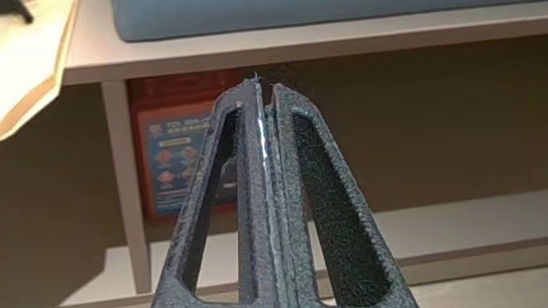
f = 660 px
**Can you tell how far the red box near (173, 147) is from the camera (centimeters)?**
75.1

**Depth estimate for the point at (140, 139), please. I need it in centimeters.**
73.2

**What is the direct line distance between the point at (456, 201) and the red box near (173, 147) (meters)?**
0.386

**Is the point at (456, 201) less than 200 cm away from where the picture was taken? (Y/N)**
Y

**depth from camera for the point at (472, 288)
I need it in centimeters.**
90.2

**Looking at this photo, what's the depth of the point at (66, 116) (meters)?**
0.938

